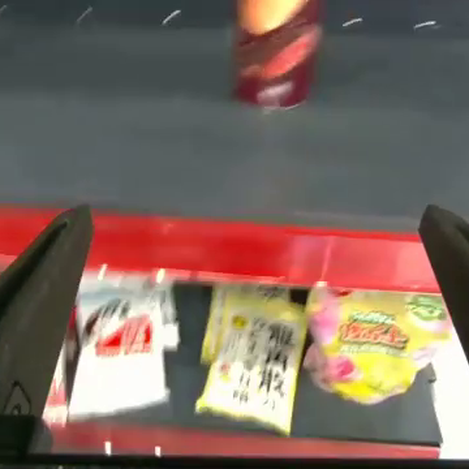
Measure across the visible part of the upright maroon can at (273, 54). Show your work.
True size ≈ 6.3 cm
Opposite edges: (235, 54), (315, 54)
Size in pixels = 315 - 235 = 80 px
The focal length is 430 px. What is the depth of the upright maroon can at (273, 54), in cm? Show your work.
Depth = focal length × true size / size in pixels = 430 × 6.3 / 80 = 33.9 cm
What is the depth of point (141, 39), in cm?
46.2
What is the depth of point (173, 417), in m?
0.60
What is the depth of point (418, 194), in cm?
28.6
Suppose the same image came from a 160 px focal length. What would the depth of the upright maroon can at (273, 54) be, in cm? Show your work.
Depth = focal length × true size / size in pixels = 160 × 6.3 / 80 = 12.6 cm
